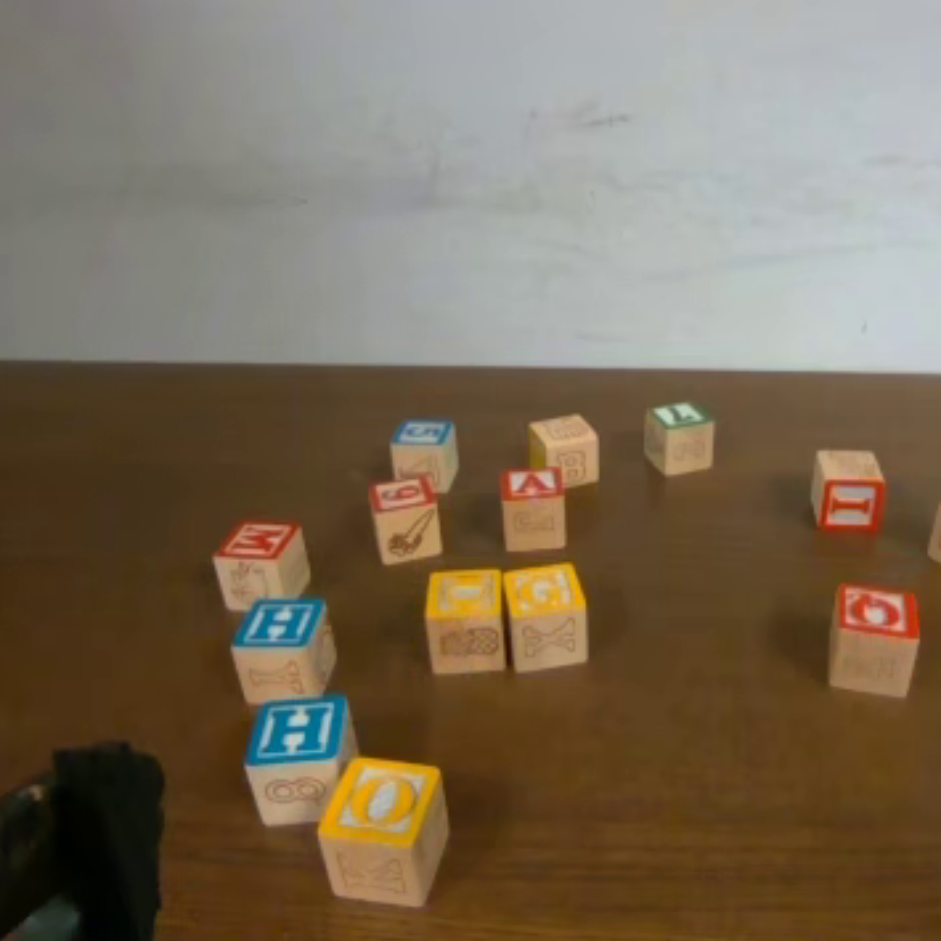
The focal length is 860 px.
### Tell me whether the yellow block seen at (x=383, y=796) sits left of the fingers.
Yes.

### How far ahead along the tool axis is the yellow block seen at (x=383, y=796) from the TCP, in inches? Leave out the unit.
4.9

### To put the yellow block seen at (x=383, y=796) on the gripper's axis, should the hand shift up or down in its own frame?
down

